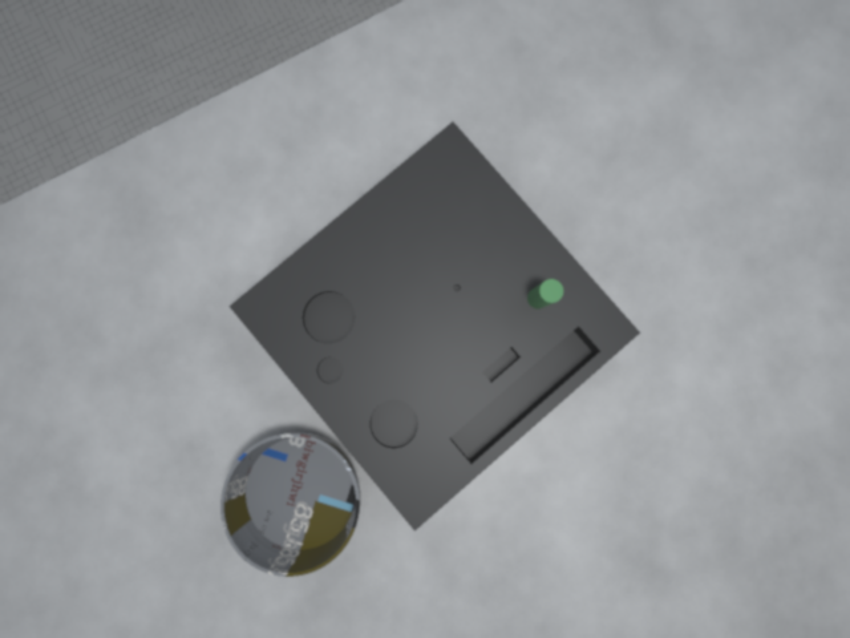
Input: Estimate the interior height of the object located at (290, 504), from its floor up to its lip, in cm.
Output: 3.0
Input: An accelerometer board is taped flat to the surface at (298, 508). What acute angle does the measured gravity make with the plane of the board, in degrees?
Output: 90
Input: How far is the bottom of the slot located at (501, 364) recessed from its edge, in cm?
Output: 1.1
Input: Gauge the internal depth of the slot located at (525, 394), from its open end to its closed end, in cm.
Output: 1.8
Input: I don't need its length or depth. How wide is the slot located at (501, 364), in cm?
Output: 0.9
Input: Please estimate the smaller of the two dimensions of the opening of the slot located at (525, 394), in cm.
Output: 2.2
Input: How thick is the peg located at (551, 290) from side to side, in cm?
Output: 1.4
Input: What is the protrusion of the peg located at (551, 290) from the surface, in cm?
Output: 3.7
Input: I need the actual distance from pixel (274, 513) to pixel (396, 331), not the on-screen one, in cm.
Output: 15.9
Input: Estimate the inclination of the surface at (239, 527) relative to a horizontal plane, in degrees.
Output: 83
